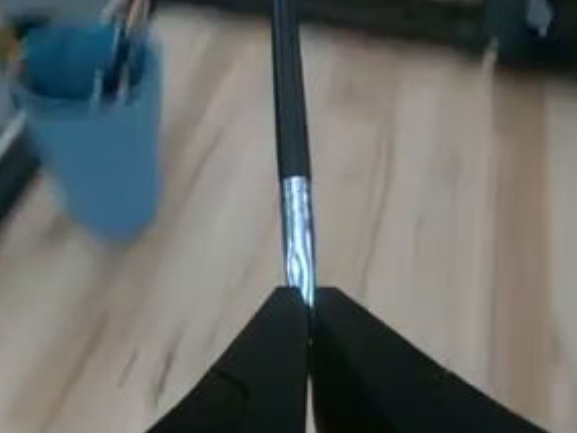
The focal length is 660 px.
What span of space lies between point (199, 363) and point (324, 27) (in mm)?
349

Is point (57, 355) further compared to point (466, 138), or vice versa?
point (466, 138)

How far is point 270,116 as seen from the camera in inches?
20.23

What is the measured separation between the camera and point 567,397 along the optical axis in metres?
0.37

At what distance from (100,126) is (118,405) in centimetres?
15.1

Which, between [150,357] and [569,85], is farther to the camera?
[569,85]

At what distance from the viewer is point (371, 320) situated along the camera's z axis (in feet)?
0.30

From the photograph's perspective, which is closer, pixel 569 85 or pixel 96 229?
pixel 96 229

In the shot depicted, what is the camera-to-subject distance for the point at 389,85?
54.4 cm

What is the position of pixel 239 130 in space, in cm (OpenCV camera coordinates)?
(-3.8, -6.6, 50.2)

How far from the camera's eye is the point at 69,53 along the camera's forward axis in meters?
0.38

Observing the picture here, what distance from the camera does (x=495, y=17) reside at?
56.7cm

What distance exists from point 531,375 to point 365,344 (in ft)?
1.08

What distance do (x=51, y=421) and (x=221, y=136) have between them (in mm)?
239

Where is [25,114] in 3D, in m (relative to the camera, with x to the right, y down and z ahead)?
(-0.141, -0.055, 0.343)

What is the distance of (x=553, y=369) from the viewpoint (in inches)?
14.95

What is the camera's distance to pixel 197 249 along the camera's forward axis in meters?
0.42
